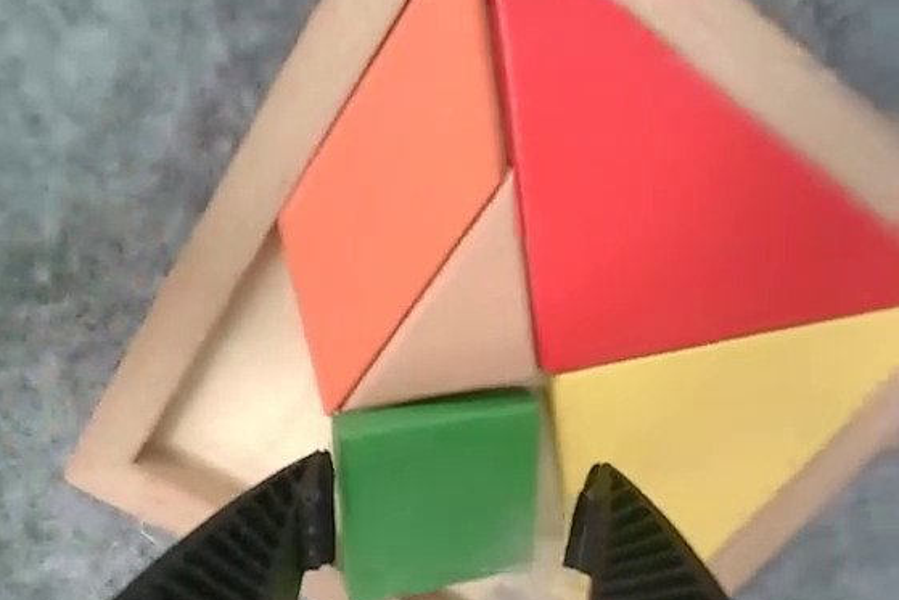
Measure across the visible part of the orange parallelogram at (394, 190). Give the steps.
True size ≈ 2.6 cm
Edge pixels: (322, 146), (465, 233)
Size in the image = √((465 − 322)² + (233 − 146)²) = 167 px
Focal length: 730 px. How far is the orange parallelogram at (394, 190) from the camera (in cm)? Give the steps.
Distance = focal length × true size ÷ size in the image = 730 × 2.6 ÷ 167 = 11.4 cm
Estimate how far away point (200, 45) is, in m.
0.113
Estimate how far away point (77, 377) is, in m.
0.134
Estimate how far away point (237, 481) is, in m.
0.141
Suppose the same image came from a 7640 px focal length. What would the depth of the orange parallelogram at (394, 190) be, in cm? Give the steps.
Distance = focal length × true size ÷ size in the image = 7640 × 2.6 ÷ 167 = 118.9 cm
